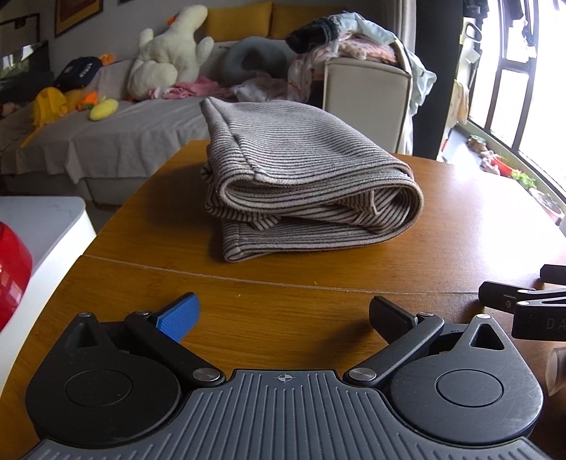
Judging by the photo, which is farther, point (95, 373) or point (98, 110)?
point (98, 110)

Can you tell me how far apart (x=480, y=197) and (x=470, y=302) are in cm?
20.6

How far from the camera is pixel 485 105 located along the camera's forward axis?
2379mm

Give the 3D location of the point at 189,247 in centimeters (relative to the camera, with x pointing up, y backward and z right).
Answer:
(-1.1, -19.7, -7.3)

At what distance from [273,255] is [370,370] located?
0.440 feet

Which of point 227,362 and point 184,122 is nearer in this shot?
point 227,362

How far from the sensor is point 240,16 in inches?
42.19

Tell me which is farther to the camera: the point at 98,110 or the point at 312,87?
the point at 98,110

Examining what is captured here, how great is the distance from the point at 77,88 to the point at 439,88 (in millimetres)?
2173

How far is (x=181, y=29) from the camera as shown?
0.998 meters

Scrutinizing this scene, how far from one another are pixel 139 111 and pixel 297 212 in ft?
3.535

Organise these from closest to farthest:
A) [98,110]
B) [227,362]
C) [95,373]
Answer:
[95,373], [227,362], [98,110]

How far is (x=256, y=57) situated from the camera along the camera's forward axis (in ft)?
3.435

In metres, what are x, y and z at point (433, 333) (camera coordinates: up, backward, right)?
(-0.036, -0.080, 0.054)

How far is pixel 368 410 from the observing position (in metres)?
0.048

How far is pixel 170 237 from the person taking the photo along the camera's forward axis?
8.09 inches

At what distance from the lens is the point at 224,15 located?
1.068 metres

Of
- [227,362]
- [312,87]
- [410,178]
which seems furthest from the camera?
[312,87]

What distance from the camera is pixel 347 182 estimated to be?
0.559ft

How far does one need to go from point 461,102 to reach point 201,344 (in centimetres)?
175.0

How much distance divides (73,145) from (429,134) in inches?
66.80

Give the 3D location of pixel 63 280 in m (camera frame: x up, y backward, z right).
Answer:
(-0.038, -0.159, -0.181)

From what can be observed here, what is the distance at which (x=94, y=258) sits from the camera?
0.593 feet
